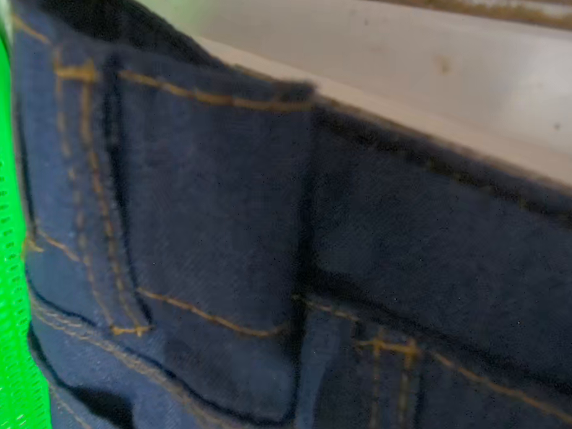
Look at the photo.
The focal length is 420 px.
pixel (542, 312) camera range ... 7.4 centimeters
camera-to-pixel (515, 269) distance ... 7.5 centimeters
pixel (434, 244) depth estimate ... 8.1 centimeters
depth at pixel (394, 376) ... 8.9 centimeters
